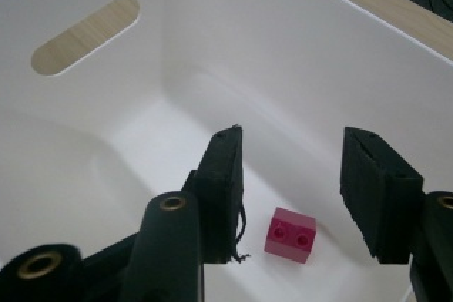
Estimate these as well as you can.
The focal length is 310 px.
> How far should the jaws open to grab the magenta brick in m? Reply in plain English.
Something like 0.032 metres.
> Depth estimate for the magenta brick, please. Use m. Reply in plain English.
About 0.220 metres from the camera.
